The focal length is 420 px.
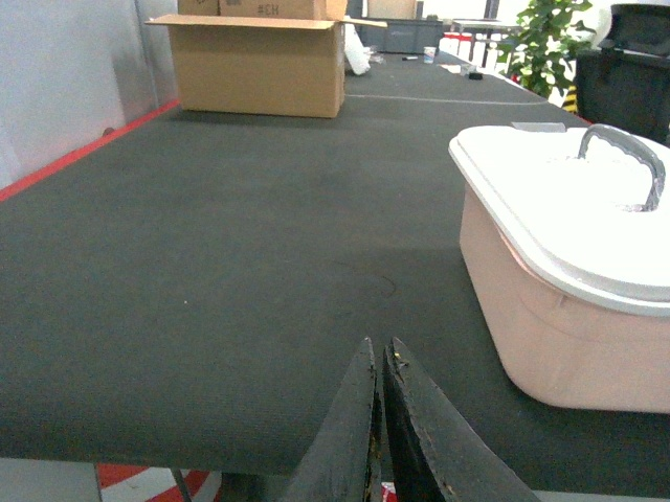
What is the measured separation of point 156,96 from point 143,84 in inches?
3.02

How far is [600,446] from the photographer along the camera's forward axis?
1.136ft

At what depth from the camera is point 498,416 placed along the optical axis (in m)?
0.360

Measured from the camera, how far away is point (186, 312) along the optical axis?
46.0 cm

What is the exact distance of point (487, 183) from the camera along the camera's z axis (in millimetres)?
389

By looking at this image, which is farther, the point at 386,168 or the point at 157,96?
the point at 157,96

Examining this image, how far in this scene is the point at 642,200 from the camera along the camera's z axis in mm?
339

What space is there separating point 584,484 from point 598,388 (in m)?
0.085

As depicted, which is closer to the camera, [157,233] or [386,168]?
[157,233]

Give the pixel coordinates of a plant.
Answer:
(544, 42)

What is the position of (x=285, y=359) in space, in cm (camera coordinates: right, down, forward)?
(-5.5, 9.3, 40.5)

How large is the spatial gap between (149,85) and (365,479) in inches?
54.56

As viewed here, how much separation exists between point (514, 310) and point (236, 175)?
61.5 centimetres

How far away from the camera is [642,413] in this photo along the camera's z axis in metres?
0.365

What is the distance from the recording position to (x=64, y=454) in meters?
0.357

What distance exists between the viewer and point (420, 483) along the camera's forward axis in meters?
0.066

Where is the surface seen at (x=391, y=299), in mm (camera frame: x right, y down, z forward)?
(55, 43, 486)

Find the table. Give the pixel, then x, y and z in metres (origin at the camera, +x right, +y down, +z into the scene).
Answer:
(231, 261), at (-0.144, 0.000, 0.549)

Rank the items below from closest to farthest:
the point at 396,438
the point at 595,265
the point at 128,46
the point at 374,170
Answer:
the point at 396,438, the point at 595,265, the point at 374,170, the point at 128,46
